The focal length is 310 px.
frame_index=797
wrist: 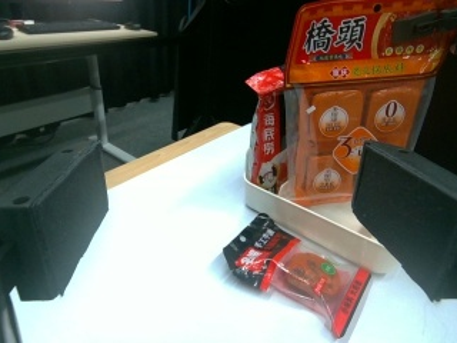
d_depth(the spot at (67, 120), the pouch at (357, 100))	75.6 inches.
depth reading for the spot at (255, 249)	15.3 inches.
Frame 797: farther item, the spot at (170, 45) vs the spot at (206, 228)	The spot at (170, 45).
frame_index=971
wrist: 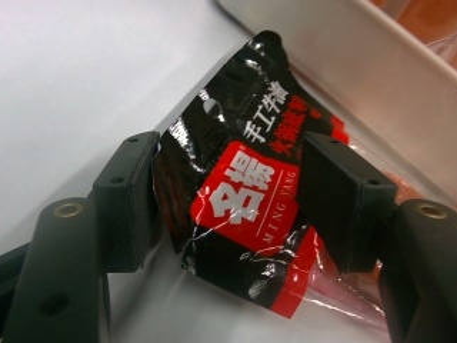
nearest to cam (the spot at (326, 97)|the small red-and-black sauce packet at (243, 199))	The small red-and-black sauce packet at (243, 199).
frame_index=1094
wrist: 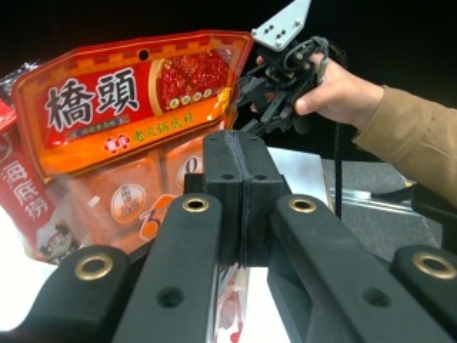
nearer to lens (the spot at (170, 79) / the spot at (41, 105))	The spot at (41, 105).
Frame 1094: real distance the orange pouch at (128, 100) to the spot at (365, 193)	57.6 inches.
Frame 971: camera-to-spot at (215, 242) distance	3.7 inches.
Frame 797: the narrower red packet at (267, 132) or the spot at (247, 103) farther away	The spot at (247, 103).
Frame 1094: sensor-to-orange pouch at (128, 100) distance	8.9 inches.
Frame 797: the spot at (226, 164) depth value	23.4 inches.
